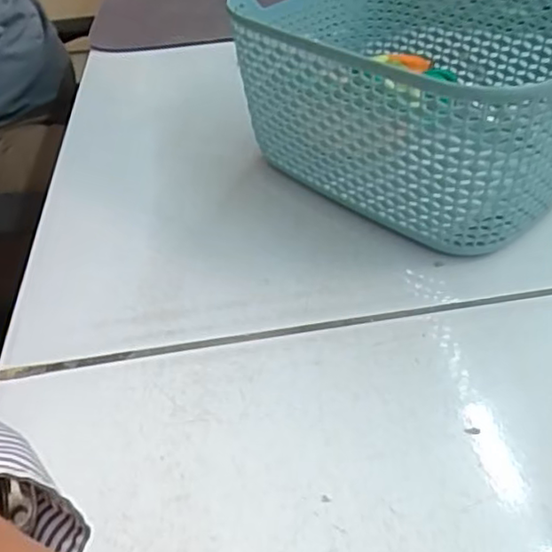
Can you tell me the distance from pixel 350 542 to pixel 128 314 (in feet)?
0.42

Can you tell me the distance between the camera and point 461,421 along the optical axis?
0.21 meters

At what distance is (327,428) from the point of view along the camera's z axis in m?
0.21

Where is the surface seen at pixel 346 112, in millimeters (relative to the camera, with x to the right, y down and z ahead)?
(28, -66, 250)

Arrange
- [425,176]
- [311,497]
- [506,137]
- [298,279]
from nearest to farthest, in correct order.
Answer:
1. [311,497]
2. [506,137]
3. [425,176]
4. [298,279]

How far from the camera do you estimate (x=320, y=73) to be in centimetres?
24.6

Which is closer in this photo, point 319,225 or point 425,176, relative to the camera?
point 425,176

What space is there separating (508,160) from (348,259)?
80mm

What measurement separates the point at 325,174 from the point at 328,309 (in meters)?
0.07

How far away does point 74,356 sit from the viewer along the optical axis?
24.6cm

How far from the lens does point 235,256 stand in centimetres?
28.3

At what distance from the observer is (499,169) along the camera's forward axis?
0.736 ft

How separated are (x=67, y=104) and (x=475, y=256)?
0.63m

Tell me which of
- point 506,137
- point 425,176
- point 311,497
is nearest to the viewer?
point 311,497

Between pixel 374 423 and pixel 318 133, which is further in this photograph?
pixel 318 133

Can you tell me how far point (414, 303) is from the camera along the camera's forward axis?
24.9 cm

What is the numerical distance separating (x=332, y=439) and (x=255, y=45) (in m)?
0.17

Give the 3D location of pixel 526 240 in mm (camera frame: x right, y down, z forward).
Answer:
(109, -15, 269)

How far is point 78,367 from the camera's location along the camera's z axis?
24.3 cm

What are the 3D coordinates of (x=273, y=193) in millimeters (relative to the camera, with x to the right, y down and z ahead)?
(-1, -42, 318)

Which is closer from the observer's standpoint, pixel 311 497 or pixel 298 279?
pixel 311 497

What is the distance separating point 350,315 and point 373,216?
2.19 inches

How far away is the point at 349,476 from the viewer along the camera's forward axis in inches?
7.79
